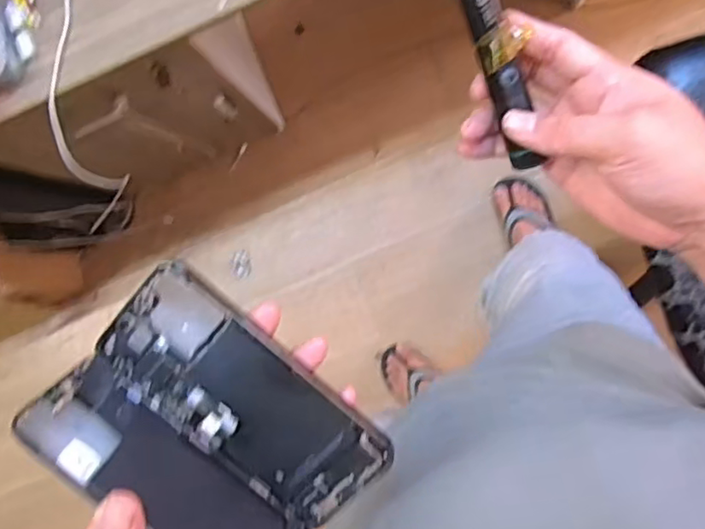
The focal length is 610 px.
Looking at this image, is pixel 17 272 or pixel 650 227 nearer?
pixel 650 227

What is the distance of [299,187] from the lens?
1.462 metres

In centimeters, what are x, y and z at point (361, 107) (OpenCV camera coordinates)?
(1.9, -35.5, 136.6)

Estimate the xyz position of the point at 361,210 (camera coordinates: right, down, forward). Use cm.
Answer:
(2.0, -12.6, 141.9)

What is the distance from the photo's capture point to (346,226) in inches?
56.42

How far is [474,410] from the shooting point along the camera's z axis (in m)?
0.484

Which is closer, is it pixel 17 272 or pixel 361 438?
pixel 361 438

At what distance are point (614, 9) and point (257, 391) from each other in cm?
144.7

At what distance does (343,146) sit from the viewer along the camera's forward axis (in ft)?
4.620

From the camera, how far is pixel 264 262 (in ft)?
4.791

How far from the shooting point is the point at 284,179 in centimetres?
146.4

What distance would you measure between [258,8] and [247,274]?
0.610 m

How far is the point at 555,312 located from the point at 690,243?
0.268 metres

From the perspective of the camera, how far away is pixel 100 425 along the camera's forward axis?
0.297 metres

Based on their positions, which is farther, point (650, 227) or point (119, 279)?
point (119, 279)

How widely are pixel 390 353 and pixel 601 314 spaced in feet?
2.705

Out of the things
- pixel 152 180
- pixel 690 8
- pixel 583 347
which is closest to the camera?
pixel 583 347

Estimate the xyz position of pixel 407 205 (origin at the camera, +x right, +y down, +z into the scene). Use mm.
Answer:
(124, -134, 1384)

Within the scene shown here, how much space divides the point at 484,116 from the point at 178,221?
3.969ft

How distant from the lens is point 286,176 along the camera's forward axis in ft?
4.798

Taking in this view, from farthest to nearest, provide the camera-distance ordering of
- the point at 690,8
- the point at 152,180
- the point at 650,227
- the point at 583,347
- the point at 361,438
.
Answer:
1. the point at 152,180
2. the point at 690,8
3. the point at 583,347
4. the point at 650,227
5. the point at 361,438

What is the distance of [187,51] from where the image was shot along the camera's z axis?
0.890 meters

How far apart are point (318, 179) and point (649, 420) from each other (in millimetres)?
1145
